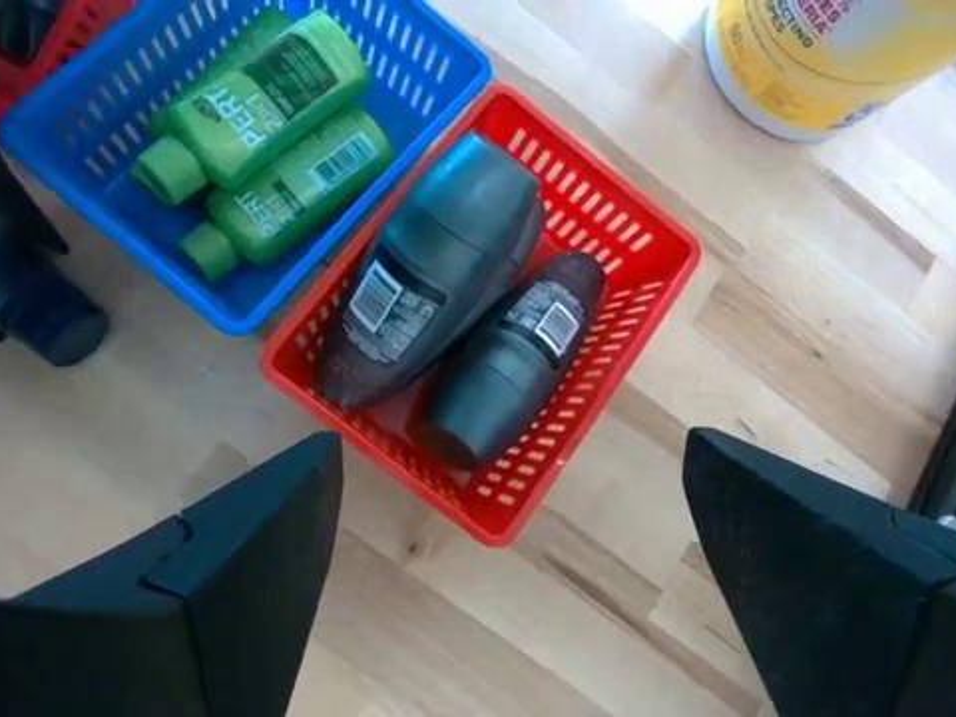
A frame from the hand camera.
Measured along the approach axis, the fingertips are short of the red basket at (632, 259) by 0.198 meters.
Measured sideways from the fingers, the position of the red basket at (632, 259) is 0.064 meters right.
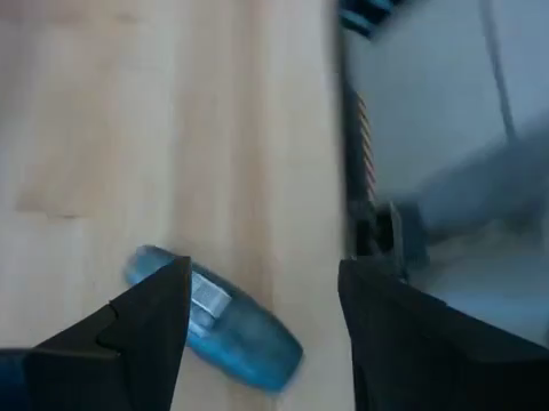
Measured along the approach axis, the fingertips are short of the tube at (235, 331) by 0.066 meters.
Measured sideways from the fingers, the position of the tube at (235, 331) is 0.009 meters left.
